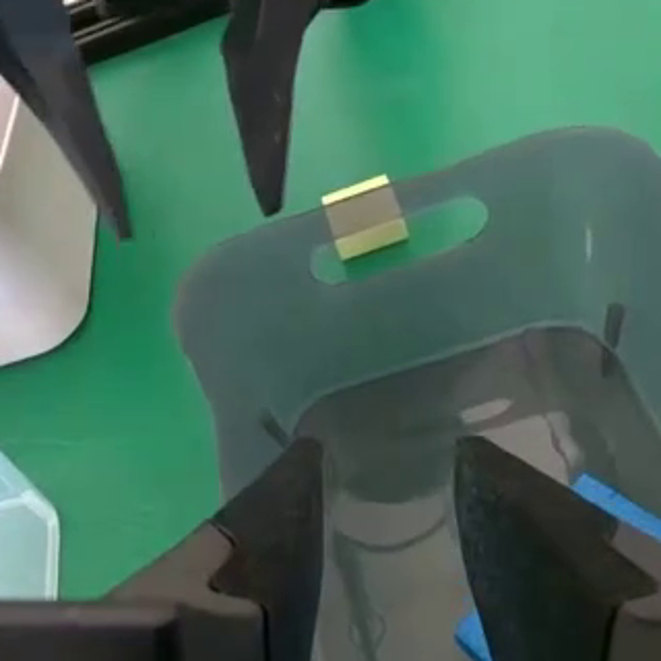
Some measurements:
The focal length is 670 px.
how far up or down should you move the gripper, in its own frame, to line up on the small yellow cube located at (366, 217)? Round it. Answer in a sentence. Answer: For the arm to point straight at the small yellow cube located at (366, 217), its up/down shift in the end effector's frame is 0.02 meters up.
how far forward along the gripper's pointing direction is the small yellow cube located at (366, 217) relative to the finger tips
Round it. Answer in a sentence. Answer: The along-axis distance from the fingertips to the small yellow cube located at (366, 217) works out to 0.10 meters.
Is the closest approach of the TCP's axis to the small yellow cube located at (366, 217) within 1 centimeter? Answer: No
